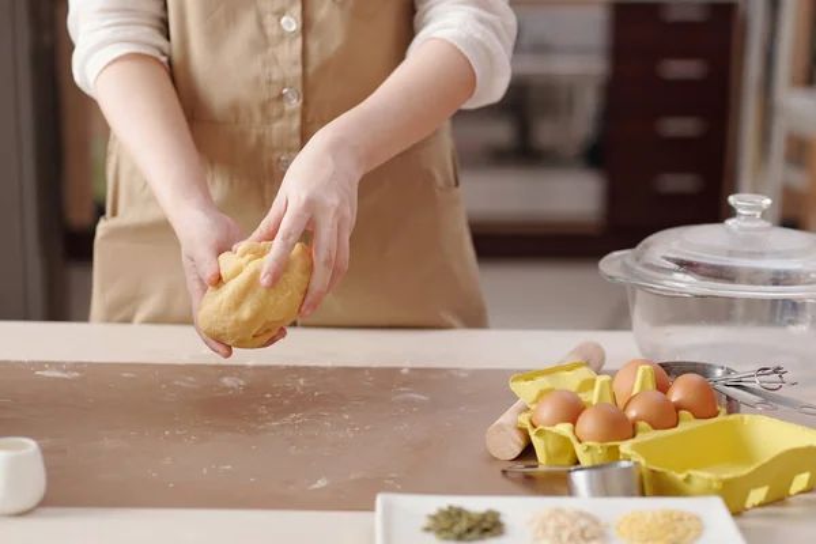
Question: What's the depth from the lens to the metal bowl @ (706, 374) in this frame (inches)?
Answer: 60.5 in

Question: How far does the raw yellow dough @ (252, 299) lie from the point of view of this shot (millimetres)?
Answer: 1527 mm

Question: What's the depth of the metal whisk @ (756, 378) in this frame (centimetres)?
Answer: 150.7 cm

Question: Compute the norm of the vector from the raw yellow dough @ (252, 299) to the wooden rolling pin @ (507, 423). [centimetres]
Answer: 25.1 cm

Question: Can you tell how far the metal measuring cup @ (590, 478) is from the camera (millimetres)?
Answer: 1341 mm

